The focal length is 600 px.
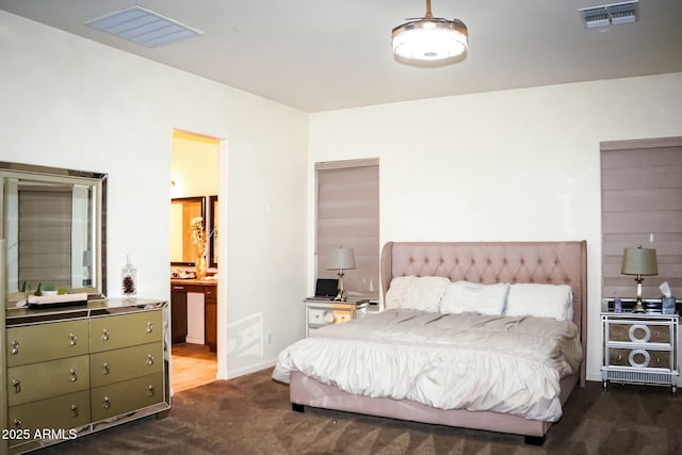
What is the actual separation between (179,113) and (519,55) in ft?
9.47

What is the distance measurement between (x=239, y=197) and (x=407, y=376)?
2.68 metres

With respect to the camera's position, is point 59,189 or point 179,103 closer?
point 59,189

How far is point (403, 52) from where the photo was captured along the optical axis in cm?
357

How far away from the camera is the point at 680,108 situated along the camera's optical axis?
5.34m

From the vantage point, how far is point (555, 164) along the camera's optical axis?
5.74 m

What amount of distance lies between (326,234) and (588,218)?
2.77 m

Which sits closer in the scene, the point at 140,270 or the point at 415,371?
the point at 415,371

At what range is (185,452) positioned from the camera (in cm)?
369

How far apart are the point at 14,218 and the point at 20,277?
397mm

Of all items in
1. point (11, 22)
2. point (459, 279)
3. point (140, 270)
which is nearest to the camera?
point (11, 22)

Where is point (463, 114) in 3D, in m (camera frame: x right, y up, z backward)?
(1.24, 1.15, -6.15)

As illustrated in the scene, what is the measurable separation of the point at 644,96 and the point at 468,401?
3.41m

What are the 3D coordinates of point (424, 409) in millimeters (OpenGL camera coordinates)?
(559, -1218, -4039)

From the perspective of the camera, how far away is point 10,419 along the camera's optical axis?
3.47 meters

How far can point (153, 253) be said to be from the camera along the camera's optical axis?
4.97 metres

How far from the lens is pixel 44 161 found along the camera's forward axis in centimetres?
420

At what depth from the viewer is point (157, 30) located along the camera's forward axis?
13.8 feet

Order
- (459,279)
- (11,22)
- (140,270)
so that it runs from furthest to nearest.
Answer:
(459,279) > (140,270) > (11,22)

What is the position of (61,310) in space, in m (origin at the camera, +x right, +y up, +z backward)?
(-1.78, -0.53, -3.85)

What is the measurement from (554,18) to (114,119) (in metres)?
3.29

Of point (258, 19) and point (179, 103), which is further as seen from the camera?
point (179, 103)

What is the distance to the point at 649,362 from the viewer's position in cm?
507
